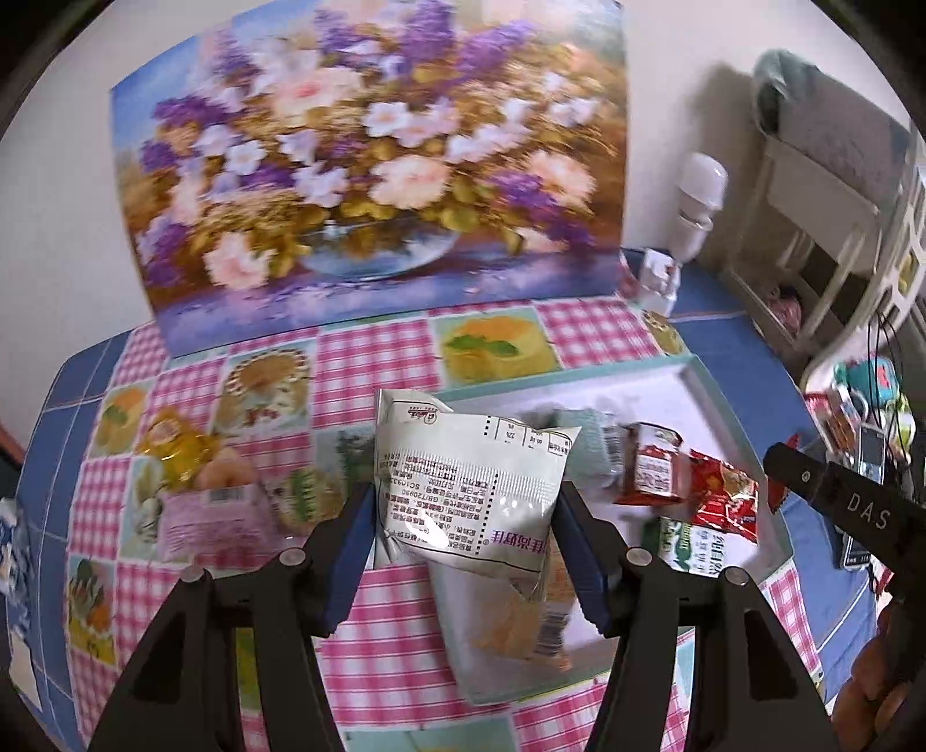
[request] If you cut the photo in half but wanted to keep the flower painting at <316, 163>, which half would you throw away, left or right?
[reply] right
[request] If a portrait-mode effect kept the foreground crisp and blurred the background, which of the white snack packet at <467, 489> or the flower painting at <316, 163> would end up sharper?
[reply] the white snack packet
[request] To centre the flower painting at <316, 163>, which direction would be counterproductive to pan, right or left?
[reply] right
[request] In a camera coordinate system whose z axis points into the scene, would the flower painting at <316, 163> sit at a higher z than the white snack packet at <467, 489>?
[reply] yes
